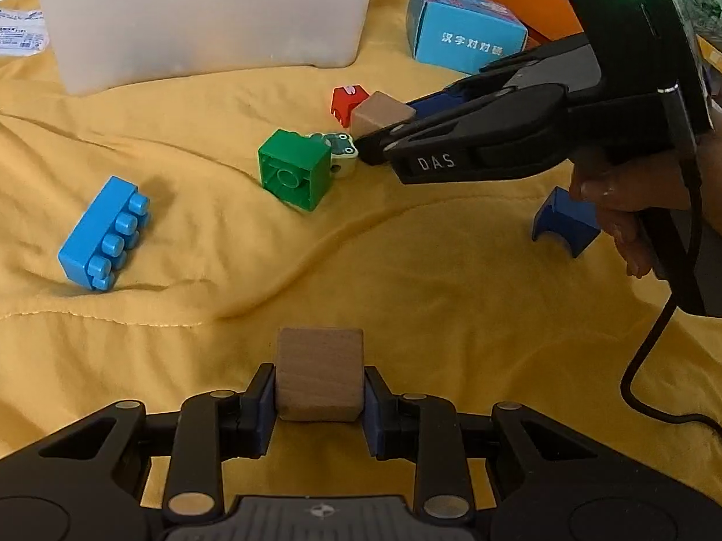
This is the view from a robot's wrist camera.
Let me check the distance from the dark blue arch block at column 564, row 221 to the light blue brick at column 105, row 232. Estimated: 227 millimeters.
Estimate the wooden cube's real width, not how big it looks in the image. I'd estimate 29 millimeters.
Report the point-to-point distance between the wooden cube at column 319, row 373 and the light blue carton at column 465, row 27. Best guess: 328 millimeters.
